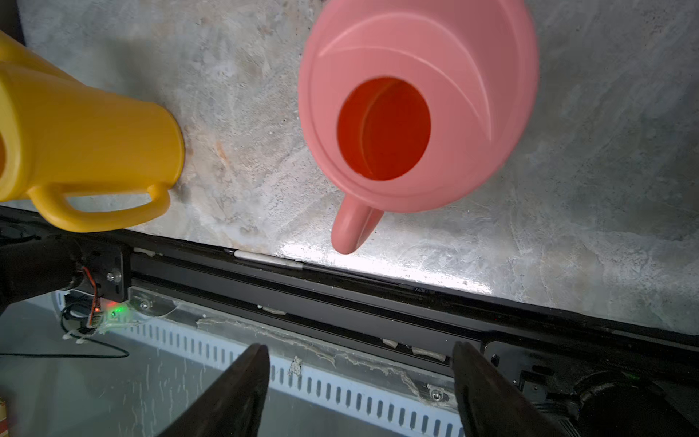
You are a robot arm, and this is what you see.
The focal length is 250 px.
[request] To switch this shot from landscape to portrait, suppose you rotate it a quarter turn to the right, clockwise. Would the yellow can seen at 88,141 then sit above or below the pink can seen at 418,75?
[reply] above
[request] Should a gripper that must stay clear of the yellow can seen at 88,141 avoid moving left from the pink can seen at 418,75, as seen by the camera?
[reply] yes
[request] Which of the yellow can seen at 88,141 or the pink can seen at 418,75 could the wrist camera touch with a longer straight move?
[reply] the yellow can
